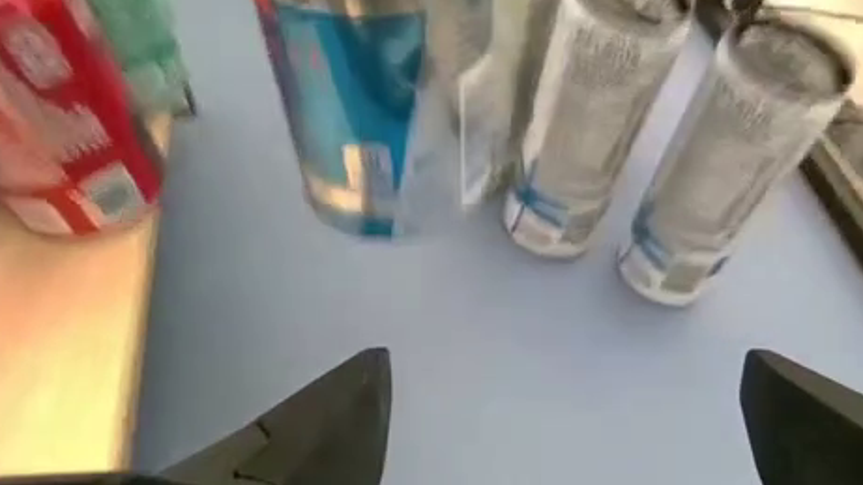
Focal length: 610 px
**Along the gripper's pointing direction, would the silver can at column 779, row 75 lie beyond a 0.06 m advance?
[A] No
[B] Yes**
[B]

**What's the horizontal offset of the silver can at column 779, row 75 from the tool tip in this view?
[A] 0.092 m to the right
[B] 0.092 m to the left**
[A]

**In the wrist image, what vertical offset does the silver can at column 779, row 75 have from the end effector's pointing axis?
[A] 0.045 m down
[B] 0.045 m up**
[B]

